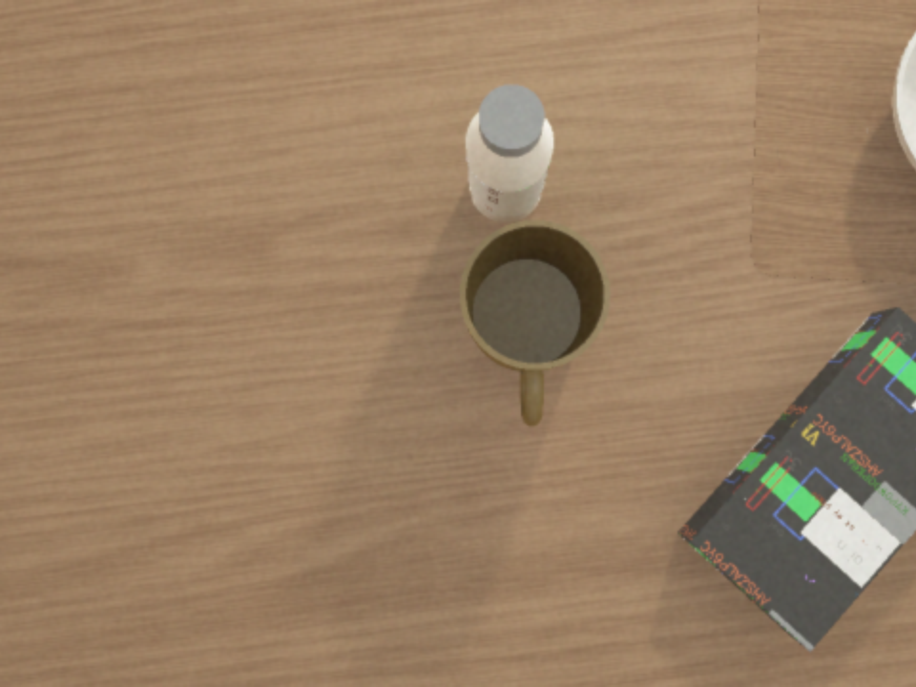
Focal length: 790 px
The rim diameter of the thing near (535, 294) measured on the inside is 2.7 in.
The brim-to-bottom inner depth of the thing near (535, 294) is 3.3 in.
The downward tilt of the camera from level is 86 deg.
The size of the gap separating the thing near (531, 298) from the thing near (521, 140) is 0.8 in.
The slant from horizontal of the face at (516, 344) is 0 deg.
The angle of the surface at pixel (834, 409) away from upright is 90 deg.
